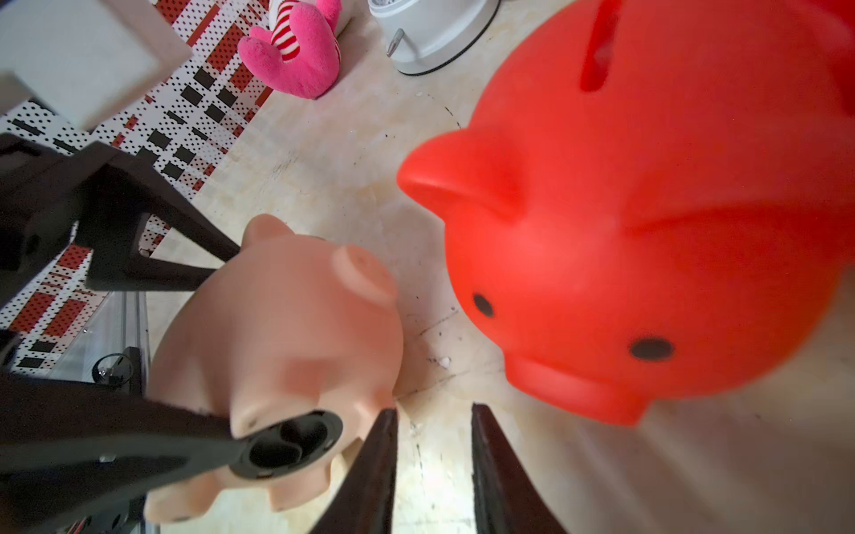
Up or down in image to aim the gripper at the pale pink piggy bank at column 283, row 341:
up
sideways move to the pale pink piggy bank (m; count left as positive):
0.054
